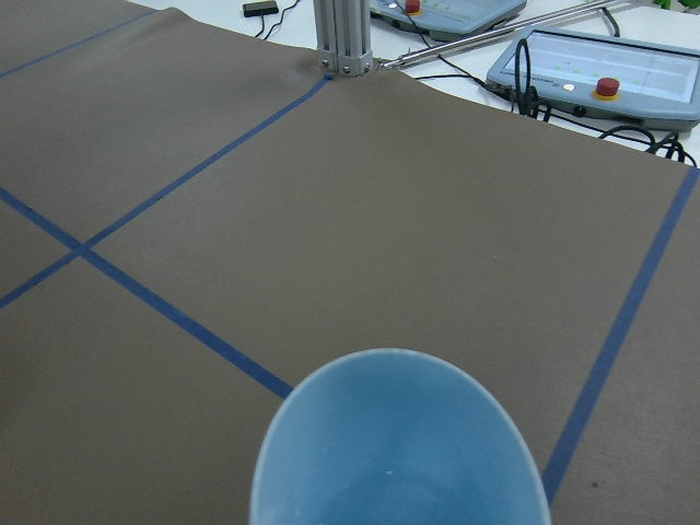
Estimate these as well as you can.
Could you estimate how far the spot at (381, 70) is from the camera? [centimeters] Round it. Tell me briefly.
Estimated at 63 centimeters.

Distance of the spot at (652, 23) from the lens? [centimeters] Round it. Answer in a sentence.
The depth is 90 centimeters.

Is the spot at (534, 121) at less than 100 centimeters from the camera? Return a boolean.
true

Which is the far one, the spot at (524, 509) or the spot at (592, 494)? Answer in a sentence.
The farther one is the spot at (592, 494).

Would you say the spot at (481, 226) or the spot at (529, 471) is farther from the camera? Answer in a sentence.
The spot at (481, 226) is more distant.

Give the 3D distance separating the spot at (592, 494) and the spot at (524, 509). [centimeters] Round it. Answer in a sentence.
My estimate is 15 centimeters.

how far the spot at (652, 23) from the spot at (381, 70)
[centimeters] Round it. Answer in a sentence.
My estimate is 61 centimeters.

